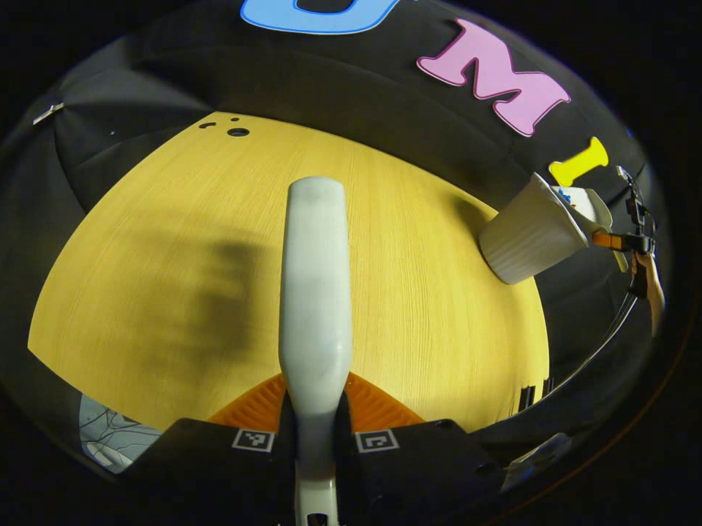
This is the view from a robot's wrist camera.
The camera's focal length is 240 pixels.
* **camera range to the point at 397,139:** 53.9 cm.
* **the point at 165,168 depth:** 30.5 cm.
* **sensor-to-point at 420,274 distance:** 37.4 cm.
